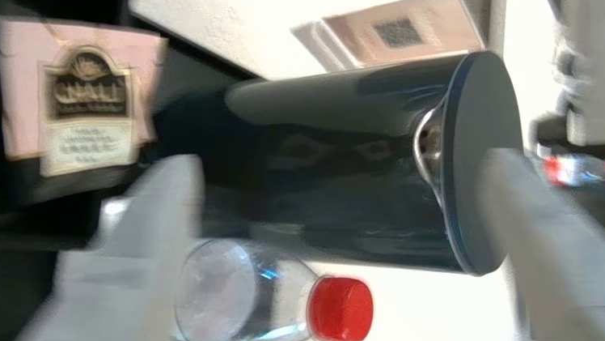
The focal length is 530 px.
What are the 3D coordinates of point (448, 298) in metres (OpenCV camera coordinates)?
(0.259, 0.227, 0.925)

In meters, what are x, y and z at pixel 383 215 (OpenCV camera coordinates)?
(0.044, 0.024, 0.283)

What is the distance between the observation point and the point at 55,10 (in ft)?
1.093

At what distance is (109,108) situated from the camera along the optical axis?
12.00 inches

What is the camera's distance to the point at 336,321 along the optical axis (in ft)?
0.801

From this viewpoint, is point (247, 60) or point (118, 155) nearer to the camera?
point (118, 155)

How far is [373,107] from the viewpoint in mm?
289

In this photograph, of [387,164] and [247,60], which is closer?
[387,164]

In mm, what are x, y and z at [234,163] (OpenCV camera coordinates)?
(-43, -4, 342)

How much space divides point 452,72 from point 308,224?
12.0 cm

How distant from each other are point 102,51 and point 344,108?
0.138 meters

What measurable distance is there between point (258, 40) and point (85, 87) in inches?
11.57

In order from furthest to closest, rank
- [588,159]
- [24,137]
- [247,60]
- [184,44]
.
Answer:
[588,159]
[247,60]
[184,44]
[24,137]

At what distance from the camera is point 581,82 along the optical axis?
1581mm

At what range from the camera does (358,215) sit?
0.964 feet

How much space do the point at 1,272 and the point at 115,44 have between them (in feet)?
0.513

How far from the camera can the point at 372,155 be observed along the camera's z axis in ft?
0.922

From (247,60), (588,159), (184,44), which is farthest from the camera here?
(588,159)

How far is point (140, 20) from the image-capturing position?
0.419 metres

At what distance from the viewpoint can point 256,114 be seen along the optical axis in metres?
0.342

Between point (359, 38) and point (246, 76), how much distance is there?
188mm

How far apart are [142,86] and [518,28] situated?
1.155m

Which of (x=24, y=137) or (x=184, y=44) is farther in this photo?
(x=184, y=44)
